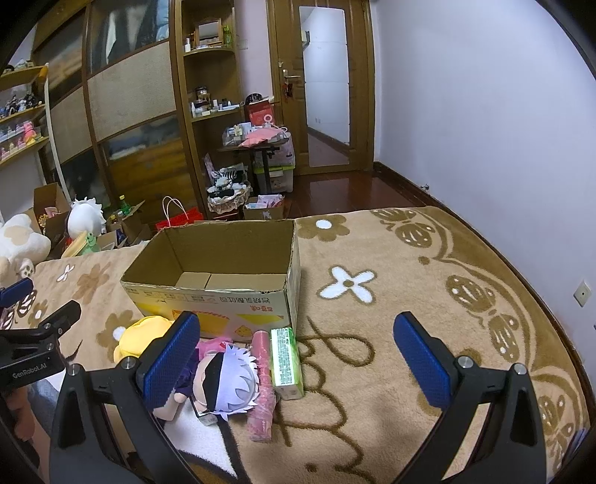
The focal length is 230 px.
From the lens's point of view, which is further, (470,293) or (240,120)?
(240,120)

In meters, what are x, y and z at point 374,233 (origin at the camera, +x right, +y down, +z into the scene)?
(0.164, -0.030, 0.472)

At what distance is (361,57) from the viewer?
1.457 metres

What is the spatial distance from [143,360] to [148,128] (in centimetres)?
163.0

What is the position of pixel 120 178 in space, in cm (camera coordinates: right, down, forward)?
(-124.5, -48.3, 121.9)

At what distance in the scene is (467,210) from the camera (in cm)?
110.9

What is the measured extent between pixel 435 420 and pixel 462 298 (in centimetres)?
21.2

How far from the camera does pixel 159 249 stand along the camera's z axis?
35.1 cm

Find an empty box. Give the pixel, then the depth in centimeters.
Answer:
(224,294), 23.4 centimeters

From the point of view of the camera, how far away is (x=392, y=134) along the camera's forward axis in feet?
5.691

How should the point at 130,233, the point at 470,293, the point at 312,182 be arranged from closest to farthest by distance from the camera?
the point at 470,293 < the point at 130,233 < the point at 312,182

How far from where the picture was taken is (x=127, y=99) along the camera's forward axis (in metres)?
0.883

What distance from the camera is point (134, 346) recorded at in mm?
214

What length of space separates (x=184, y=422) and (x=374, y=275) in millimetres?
366

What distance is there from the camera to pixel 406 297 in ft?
1.064

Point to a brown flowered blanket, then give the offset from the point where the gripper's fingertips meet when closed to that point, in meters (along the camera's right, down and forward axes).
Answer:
[373, 335], offset (0.102, 0.083, 0.155)

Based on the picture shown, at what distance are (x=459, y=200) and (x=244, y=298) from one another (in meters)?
1.464

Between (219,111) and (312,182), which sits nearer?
(219,111)

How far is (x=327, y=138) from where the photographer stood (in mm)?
1938
